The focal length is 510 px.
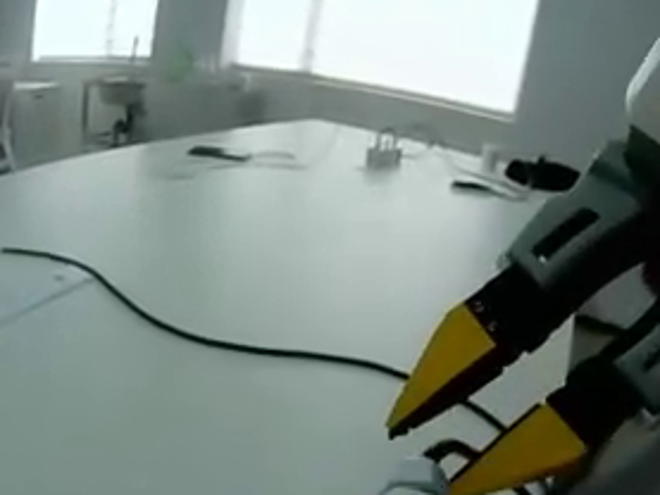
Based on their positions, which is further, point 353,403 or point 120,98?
point 120,98

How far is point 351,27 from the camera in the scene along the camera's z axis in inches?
107.91

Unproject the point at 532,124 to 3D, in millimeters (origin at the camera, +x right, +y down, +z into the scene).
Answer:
(994, -635, 2336)

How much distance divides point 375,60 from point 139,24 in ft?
6.545

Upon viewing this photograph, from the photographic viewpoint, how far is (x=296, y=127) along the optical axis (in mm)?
2031

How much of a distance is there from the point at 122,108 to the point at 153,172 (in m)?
2.438

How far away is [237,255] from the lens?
2.423ft

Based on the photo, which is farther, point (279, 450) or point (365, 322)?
point (365, 322)

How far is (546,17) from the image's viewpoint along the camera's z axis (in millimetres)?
2160

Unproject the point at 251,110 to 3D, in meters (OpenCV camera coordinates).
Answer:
(-0.516, -0.877, 3.136)

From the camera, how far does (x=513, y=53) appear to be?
234.1 cm

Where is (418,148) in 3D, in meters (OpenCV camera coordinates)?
(0.333, -0.386, 1.907)

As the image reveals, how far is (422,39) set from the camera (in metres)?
2.562

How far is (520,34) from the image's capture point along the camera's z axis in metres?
2.294

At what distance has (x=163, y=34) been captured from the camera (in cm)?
334.0

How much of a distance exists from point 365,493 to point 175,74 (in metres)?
3.519

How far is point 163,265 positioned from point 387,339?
0.329 m

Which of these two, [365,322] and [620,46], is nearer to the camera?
[365,322]

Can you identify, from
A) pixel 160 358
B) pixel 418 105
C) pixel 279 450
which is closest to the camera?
pixel 279 450

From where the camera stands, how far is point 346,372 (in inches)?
19.64

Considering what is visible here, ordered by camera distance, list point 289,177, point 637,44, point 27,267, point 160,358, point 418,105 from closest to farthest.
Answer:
point 160,358, point 27,267, point 289,177, point 637,44, point 418,105

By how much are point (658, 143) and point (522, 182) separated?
158.4 cm

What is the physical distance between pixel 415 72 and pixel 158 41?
6.475ft
